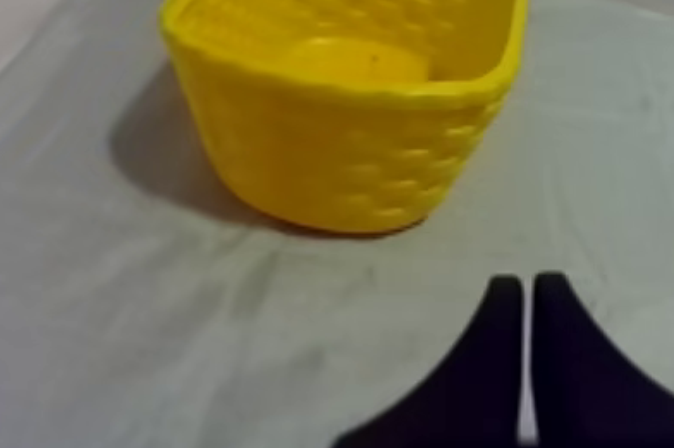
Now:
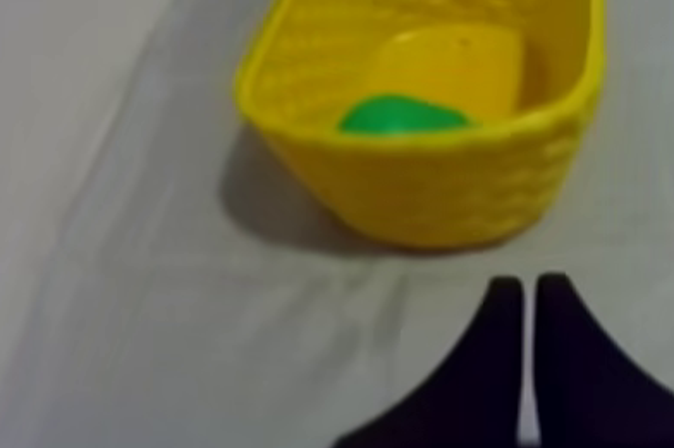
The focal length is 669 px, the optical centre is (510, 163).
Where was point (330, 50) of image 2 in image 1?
[248, 28]
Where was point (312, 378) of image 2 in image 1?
[163, 328]
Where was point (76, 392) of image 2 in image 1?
out of view
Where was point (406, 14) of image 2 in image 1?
[324, 20]
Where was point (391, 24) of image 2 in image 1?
[308, 26]
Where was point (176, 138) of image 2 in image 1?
[75, 83]
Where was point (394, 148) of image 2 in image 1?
[307, 89]
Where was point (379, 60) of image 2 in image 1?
[288, 57]
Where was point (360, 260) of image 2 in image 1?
[235, 226]
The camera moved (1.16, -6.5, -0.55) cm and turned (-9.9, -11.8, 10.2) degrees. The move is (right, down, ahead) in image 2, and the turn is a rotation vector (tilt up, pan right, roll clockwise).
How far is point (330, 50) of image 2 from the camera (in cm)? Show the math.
Match in image 1: (248, 28)
Lens distortion: too large to triangulate
Estimated depth ~ 44.6 cm
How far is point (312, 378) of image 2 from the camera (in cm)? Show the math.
Match in image 1: (163, 328)
Lens distortion: too large to triangulate
Estimated depth ~ 33.7 cm
